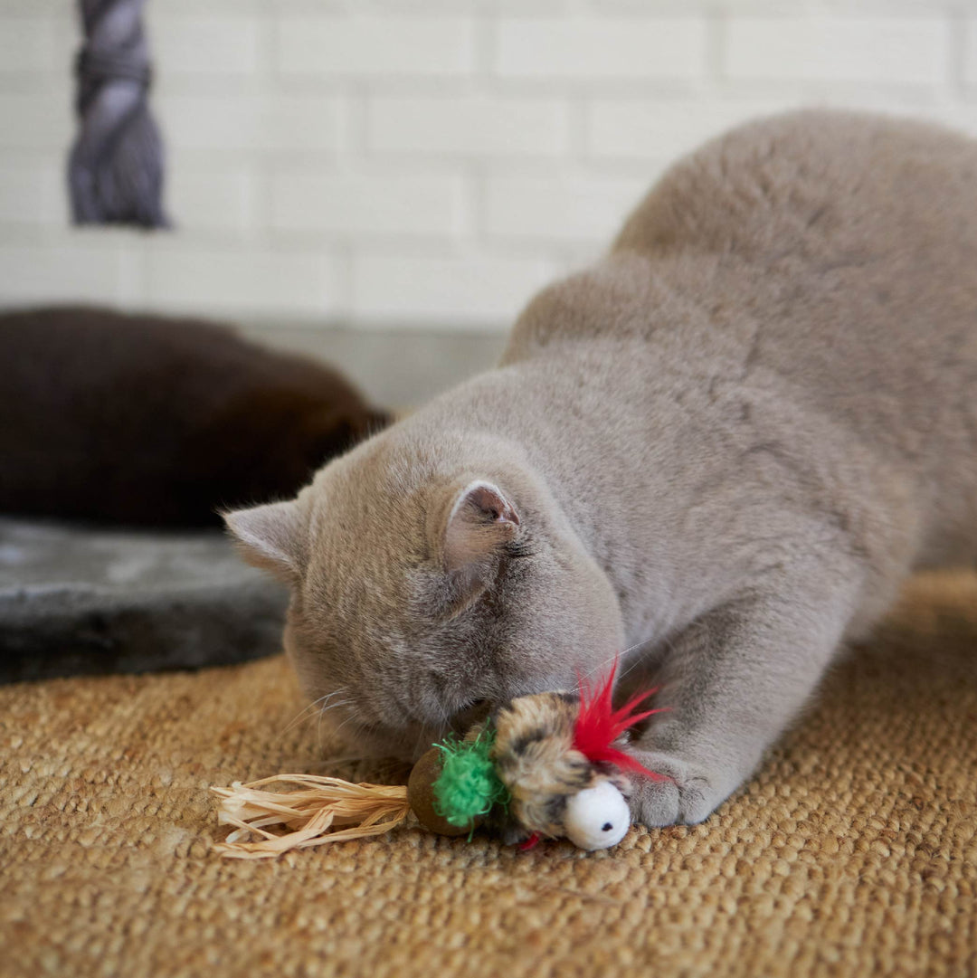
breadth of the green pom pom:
0.02 m
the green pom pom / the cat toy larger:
the cat toy
